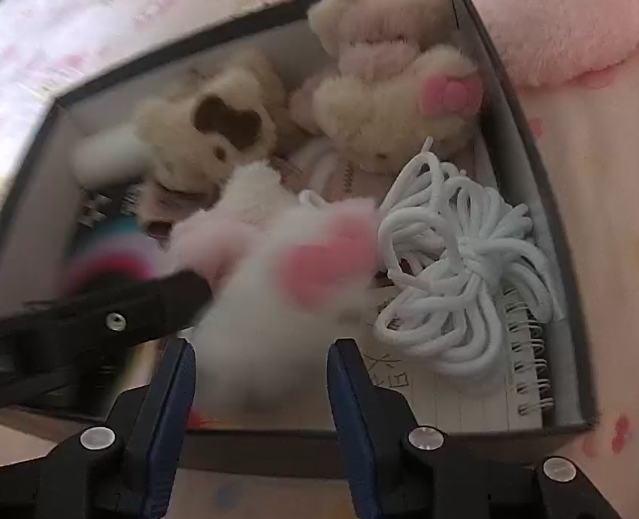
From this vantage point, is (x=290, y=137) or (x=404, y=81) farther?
(x=290, y=137)

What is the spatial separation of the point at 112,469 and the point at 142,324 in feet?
0.209

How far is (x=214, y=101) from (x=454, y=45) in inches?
4.76

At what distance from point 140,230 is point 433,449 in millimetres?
248

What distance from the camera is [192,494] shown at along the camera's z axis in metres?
0.230

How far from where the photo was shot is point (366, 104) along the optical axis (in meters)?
0.192

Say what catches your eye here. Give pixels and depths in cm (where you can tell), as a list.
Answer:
- coiled white cord [460, 265]
- spiral notebook [512, 386]: 15.1 cm

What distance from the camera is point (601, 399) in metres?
0.171

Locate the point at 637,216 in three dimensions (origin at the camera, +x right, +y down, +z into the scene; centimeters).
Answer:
(16.9, -1.9, 20.0)

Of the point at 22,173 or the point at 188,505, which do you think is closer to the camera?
the point at 188,505

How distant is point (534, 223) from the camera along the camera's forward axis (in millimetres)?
153

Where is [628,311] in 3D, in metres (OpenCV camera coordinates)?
(0.148, 0.026, 0.183)

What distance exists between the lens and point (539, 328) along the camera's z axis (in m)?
0.154

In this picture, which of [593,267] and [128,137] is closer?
[593,267]

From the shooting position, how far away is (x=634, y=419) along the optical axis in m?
0.159

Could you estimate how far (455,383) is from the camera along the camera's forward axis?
156mm

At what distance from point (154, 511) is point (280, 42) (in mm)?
256

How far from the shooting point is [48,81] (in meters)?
0.541
